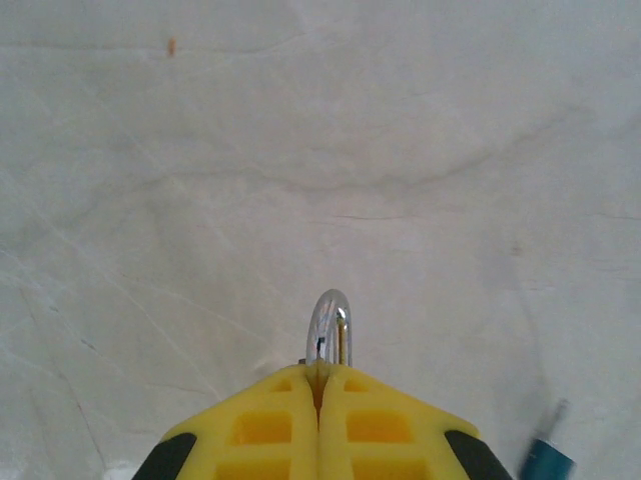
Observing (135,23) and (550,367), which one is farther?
(550,367)

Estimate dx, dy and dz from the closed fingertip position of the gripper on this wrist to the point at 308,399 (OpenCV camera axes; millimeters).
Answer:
(-2, -5, -19)

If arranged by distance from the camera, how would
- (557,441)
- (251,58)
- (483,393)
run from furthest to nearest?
(557,441)
(483,393)
(251,58)

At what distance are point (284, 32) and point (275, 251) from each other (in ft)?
0.280

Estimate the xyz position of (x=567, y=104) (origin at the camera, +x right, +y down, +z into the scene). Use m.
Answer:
(0.138, -0.075, 0.212)

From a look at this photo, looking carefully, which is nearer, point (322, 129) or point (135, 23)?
point (135, 23)

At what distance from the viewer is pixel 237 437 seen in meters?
0.068

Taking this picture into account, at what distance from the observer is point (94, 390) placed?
0.131 meters

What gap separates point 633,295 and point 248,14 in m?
0.267

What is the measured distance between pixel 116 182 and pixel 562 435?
258mm

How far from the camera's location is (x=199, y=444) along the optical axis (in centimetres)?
6.0

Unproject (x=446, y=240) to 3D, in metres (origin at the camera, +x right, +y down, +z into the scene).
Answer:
(0.061, 0.000, 0.184)

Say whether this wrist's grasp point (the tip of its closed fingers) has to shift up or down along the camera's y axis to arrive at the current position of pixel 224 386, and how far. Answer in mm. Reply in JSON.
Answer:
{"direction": "down", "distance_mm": 19}

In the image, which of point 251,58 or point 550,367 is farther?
point 550,367

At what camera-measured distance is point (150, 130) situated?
13.5 centimetres

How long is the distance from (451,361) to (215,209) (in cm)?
13.0

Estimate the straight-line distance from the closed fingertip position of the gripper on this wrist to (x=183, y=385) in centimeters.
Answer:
7.1

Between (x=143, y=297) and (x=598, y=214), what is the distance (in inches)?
9.54

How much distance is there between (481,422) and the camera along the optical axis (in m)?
0.196

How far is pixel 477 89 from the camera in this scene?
0.188 metres

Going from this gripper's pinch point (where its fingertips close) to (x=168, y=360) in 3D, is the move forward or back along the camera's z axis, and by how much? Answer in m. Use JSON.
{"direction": "forward", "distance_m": 0.047}

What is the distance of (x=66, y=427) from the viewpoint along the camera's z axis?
0.128 m

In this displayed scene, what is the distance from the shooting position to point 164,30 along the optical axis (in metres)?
0.136

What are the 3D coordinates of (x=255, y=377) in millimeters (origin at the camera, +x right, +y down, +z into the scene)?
(-23, 53, 152)

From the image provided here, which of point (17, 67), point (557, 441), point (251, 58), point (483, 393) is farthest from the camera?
point (557, 441)

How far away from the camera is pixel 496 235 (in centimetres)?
19.5

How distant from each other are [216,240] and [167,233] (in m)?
0.017
